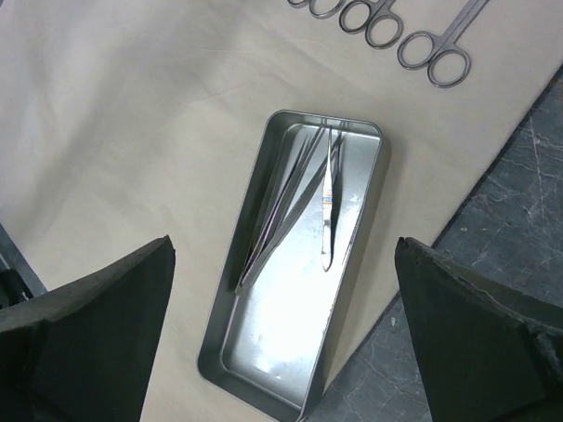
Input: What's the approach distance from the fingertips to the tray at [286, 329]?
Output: Still 1.2 in.
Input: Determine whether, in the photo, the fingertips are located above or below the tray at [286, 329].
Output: The fingertips appear above the tray at [286, 329] in the photo.
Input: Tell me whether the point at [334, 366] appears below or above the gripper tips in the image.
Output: The point at [334, 366] appears below the gripper tips in the image.
